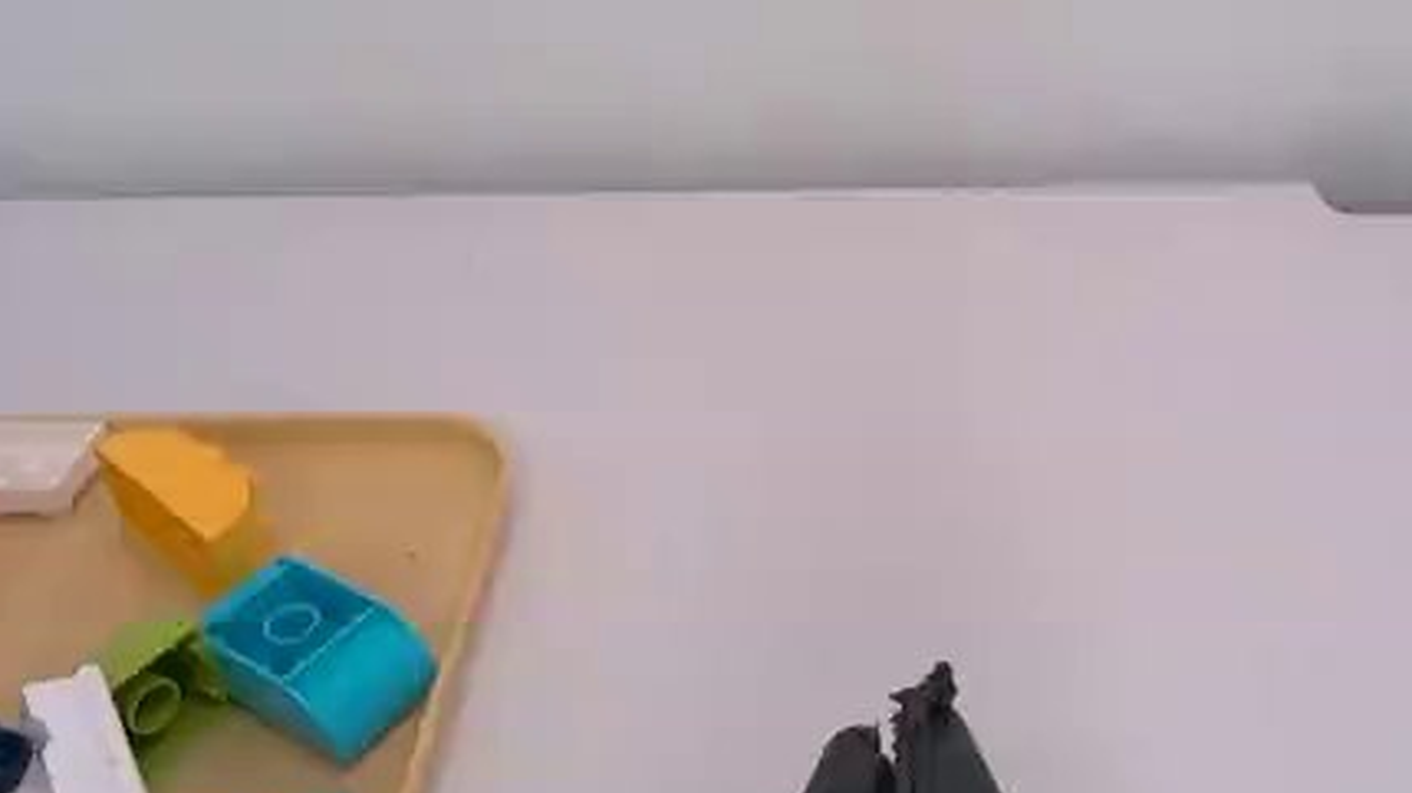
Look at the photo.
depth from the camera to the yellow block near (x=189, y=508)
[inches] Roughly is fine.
13 in.
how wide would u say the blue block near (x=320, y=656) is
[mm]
Somewhere near 38 mm.
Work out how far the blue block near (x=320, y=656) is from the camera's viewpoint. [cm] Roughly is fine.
The camera is 31 cm from the blue block near (x=320, y=656).
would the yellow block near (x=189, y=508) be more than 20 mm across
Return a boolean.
true
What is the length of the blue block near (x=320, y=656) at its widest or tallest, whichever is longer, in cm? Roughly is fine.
That's around 6 cm.
